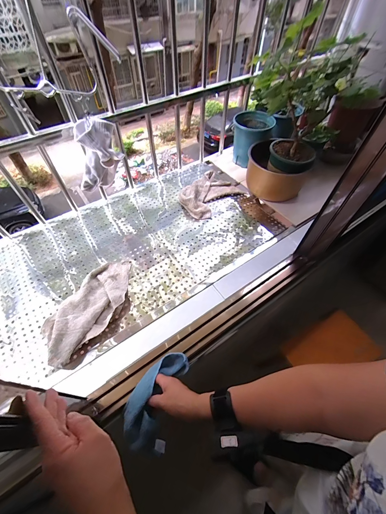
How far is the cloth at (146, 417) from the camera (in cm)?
46.5
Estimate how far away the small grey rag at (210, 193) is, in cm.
87.5
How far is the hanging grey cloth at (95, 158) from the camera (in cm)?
60.3
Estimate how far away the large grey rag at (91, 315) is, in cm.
60.7
